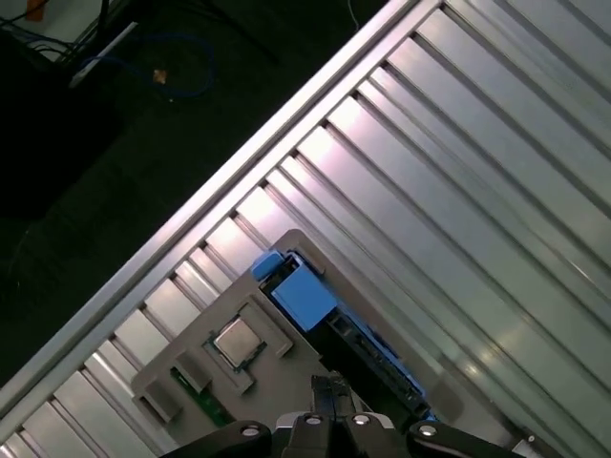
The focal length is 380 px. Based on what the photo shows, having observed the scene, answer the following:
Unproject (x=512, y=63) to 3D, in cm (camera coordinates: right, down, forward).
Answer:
(19.1, -15.7, 34.6)

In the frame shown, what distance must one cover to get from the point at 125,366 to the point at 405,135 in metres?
0.332

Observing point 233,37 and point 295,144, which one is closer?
point 295,144

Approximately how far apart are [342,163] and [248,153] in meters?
0.087

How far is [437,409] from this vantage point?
0.323m

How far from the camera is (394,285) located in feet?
1.113

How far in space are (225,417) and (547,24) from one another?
0.458 metres

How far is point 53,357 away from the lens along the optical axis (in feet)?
1.126

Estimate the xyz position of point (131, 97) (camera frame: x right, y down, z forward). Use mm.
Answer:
(-563, -438, 1210)

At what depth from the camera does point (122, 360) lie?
1.120 feet

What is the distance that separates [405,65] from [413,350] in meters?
0.261

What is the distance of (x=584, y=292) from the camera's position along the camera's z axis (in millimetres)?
330

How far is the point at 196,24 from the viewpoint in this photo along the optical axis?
1221 mm

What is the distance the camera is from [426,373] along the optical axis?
327mm

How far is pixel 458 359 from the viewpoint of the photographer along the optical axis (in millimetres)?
331

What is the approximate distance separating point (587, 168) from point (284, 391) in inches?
13.20

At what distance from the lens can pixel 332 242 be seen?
343mm

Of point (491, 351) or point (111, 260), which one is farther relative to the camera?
point (111, 260)

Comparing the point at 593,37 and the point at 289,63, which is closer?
the point at 593,37

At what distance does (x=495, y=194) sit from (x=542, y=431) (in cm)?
21.1

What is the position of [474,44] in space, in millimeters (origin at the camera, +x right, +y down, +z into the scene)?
(158, -177, 349)
